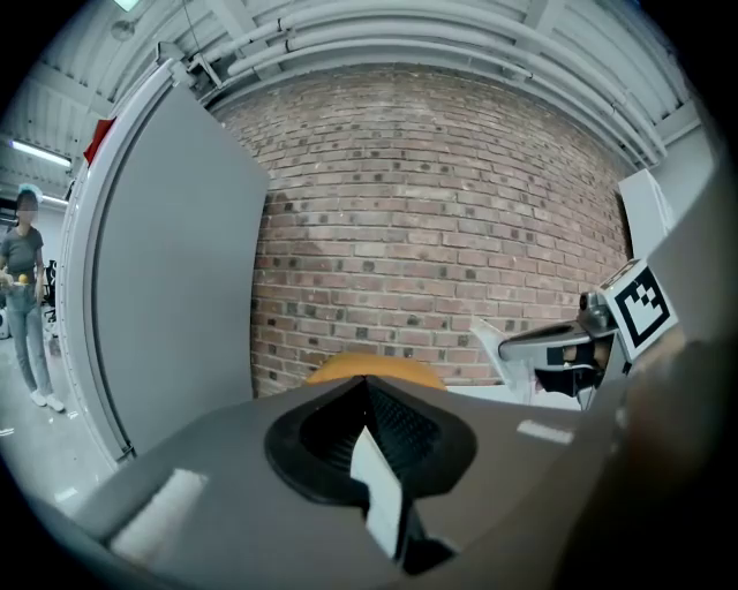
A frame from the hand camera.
The surface at x=461, y=169 is at a depth of 572mm.
Between the surface at x=373, y=182 and the surface at x=503, y=339, the one that lies farther from the camera is the surface at x=373, y=182.
In this image, the depth of the surface at x=483, y=225 is roughly 562mm.
In the comparison between the surface at x=512, y=340 and the surface at x=432, y=277, the closer to the camera is the surface at x=512, y=340.
Measured from the camera, the surface at x=227, y=196 is 407mm away.
The Euclidean distance from the surface at x=503, y=339 to the surface at x=227, y=196 measures 726mm.
